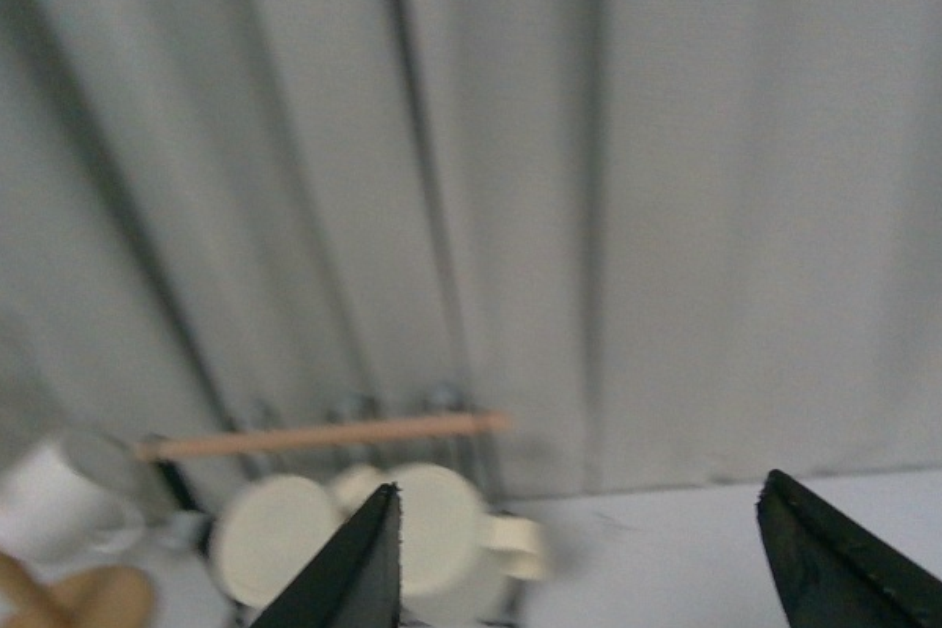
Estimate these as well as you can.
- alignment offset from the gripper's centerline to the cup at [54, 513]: 12.0 in left / 9.1 in down
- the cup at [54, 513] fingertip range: 17.5 in
